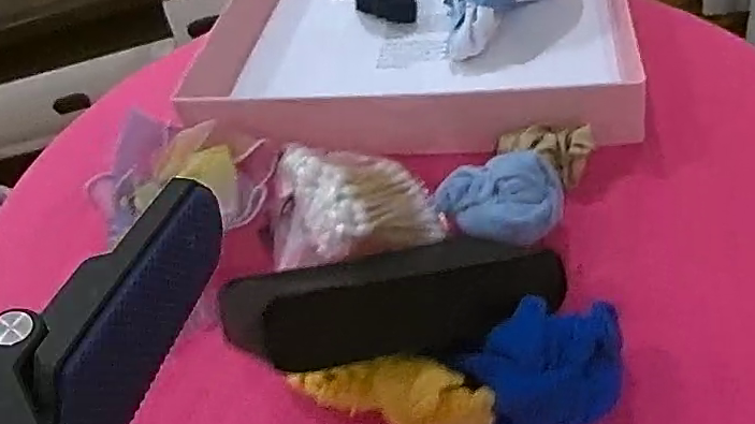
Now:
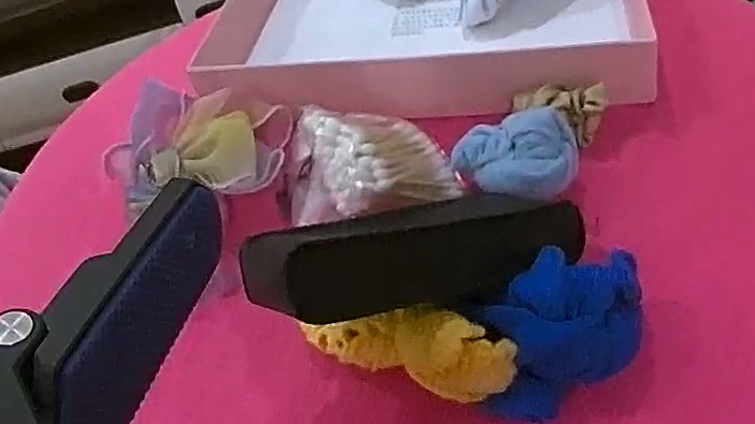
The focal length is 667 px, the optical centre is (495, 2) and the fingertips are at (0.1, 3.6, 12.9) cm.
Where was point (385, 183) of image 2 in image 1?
[365, 226]
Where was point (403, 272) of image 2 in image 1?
[381, 320]
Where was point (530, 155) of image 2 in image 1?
[513, 199]
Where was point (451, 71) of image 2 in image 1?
[437, 109]
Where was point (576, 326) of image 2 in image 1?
[555, 377]
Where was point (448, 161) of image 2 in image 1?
[431, 202]
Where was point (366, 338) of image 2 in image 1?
[345, 382]
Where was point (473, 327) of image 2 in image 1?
[451, 376]
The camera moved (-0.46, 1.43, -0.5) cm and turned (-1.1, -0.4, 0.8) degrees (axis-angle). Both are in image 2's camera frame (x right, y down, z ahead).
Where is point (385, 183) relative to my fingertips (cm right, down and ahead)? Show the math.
In image 1: (365, 226)
Lens distortion: too large to triangulate
Depth ~ 29.5 cm
Right of the camera ~ -5.1 cm
Down from the camera ~ 8.3 cm
From the fingertips = (right, down, depth) - fingertips = (-5.1, 8.3, 29.5) - (0.1, 3.6, 12.9) = (-5.2, 4.7, 16.6) cm
Between the fingers? no
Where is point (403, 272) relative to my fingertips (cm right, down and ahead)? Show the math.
In image 1: (381, 320)
Lens distortion: too large to triangulate
Depth ~ 22.6 cm
Right of the camera ~ -3.3 cm
Down from the camera ~ 9.8 cm
From the fingertips = (right, down, depth) - fingertips = (-3.3, 9.8, 22.6) - (0.1, 3.6, 12.9) = (-3.4, 6.2, 9.7) cm
Between the fingers? no
